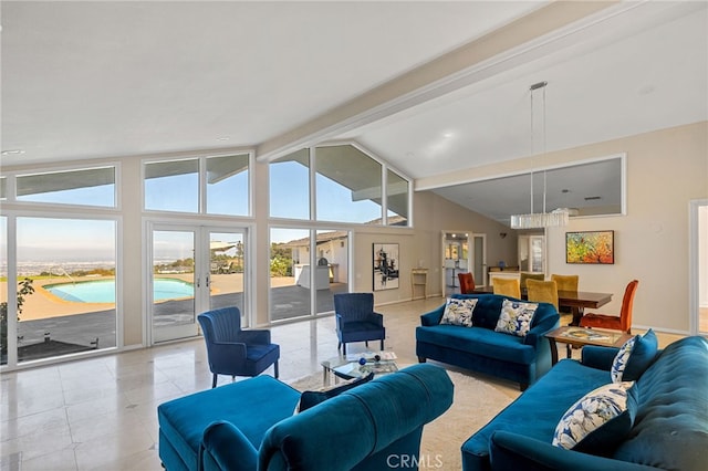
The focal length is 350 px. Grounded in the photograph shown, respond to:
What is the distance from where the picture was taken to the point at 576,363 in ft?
10.4

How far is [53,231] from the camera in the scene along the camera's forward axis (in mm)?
4793

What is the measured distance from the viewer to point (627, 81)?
5062 millimetres

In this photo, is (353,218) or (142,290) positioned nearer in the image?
(142,290)

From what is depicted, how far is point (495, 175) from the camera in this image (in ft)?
27.1

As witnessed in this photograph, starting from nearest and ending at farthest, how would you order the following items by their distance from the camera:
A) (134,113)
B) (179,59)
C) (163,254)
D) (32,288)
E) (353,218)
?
(179,59) → (134,113) → (32,288) → (163,254) → (353,218)

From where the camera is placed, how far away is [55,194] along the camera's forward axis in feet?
15.7

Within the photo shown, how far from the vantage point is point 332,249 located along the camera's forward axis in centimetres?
811

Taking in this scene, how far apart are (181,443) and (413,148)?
24.1 ft

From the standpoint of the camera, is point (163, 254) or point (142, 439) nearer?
point (142, 439)

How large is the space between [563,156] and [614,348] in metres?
5.32

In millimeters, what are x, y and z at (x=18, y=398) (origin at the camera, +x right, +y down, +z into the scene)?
(-3421, 1662, 3594)

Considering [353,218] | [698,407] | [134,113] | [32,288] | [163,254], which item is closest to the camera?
[698,407]

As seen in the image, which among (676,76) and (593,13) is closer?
(593,13)

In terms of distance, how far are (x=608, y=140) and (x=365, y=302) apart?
18.6 ft

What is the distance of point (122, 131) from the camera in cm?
388

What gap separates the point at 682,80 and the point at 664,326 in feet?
13.5

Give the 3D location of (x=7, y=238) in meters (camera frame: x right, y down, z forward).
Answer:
(-4.32, 0.03, 4.39)

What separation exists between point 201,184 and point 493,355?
17.2 ft

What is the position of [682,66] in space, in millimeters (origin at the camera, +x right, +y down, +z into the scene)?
(4377, -2251, 4707)

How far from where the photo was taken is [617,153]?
6.69m

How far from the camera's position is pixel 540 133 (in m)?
6.77

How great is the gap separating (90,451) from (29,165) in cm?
382
